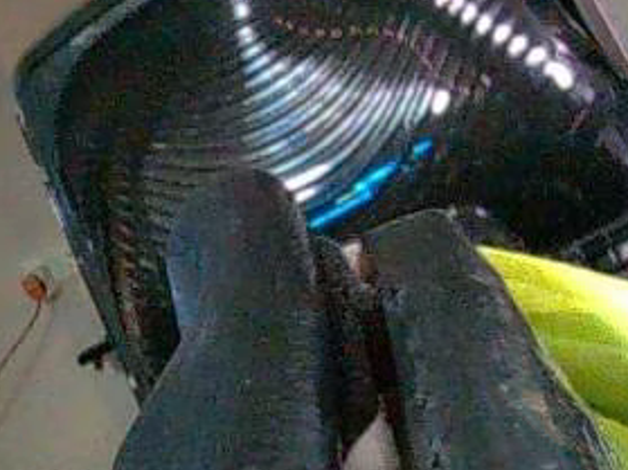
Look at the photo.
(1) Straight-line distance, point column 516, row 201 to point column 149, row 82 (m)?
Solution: 0.303 metres
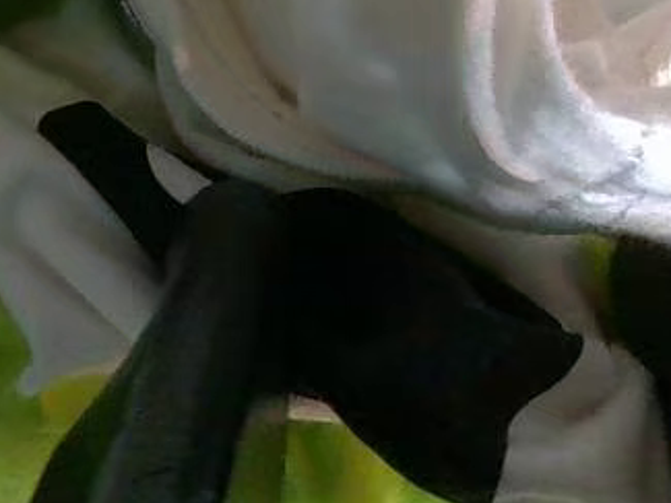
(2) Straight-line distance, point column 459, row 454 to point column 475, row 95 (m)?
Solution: 0.036 metres
